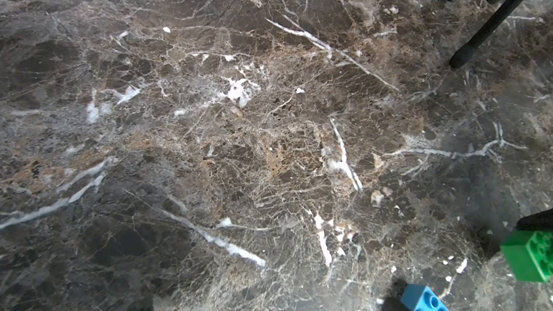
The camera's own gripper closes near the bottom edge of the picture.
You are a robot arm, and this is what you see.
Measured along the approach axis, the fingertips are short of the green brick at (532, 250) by 9.9 centimeters.
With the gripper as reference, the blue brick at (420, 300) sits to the right.
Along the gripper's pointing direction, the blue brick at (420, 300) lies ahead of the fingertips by 6.8 centimeters.
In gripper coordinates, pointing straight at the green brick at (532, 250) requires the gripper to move down.
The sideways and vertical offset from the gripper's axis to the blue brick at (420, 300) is 12.4 centimeters right and 8.7 centimeters down.
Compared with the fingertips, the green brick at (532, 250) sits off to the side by 23.3 centimeters right.
